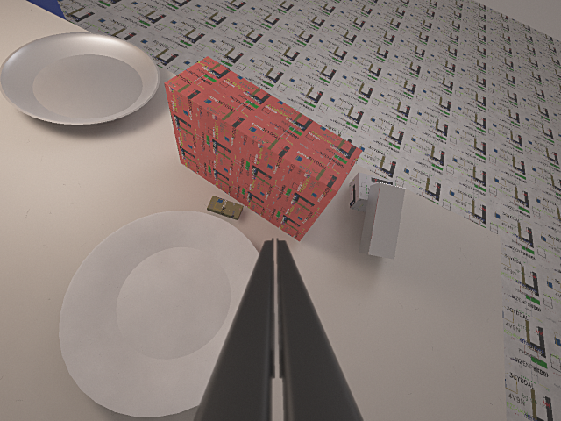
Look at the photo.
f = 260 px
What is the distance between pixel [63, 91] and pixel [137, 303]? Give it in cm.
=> 41.9 centimetres
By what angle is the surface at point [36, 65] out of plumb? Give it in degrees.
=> 62 degrees
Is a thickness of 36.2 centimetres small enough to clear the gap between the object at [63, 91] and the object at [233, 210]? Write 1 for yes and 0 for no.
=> 0
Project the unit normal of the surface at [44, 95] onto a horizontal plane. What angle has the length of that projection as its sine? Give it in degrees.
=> 0 degrees
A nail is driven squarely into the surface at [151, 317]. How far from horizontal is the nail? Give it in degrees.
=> 90 degrees
